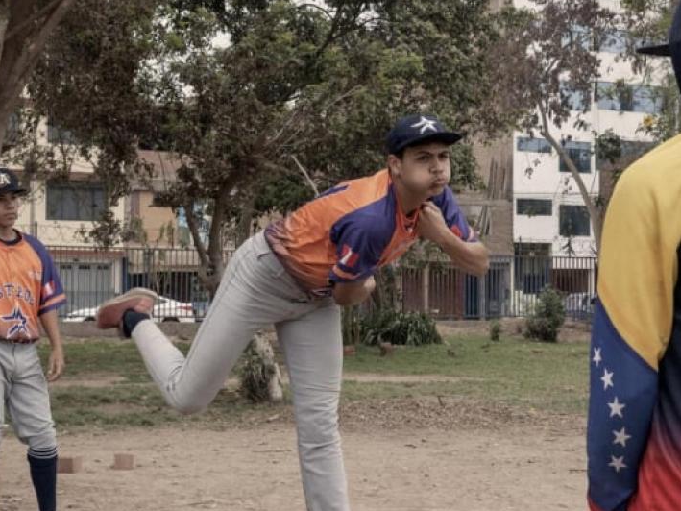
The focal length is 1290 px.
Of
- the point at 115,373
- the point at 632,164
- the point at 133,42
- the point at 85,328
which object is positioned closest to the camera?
the point at 632,164

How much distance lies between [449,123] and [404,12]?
7.25 feet

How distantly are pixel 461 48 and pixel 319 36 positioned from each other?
2903 millimetres

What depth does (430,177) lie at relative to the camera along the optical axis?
15.1 feet

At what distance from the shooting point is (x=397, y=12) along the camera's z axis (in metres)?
22.2

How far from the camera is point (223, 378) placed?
16.8 feet

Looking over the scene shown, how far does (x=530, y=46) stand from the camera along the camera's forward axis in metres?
33.7

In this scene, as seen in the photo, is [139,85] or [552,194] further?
[552,194]

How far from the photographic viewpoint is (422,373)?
21.3 m

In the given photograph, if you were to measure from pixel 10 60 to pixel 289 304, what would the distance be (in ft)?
16.3

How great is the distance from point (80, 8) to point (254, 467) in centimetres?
520

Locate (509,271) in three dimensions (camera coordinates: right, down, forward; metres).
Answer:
(5.15, 0.48, 39.14)

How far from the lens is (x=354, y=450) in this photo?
1185 centimetres

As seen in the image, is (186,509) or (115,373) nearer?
(186,509)

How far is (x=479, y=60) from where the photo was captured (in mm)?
23192

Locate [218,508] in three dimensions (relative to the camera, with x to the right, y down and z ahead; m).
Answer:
(-0.80, 1.66, 8.45)

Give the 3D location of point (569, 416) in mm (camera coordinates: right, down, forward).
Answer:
(2651, 1865, 14864)

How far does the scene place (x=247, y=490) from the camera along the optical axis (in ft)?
30.4

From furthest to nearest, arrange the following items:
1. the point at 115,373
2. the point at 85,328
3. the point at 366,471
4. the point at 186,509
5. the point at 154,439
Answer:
1. the point at 85,328
2. the point at 115,373
3. the point at 154,439
4. the point at 366,471
5. the point at 186,509

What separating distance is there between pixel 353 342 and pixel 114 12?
12.5 meters

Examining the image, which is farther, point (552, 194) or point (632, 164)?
point (552, 194)

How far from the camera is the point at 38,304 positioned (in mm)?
6831

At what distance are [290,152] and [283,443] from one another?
20.7 feet
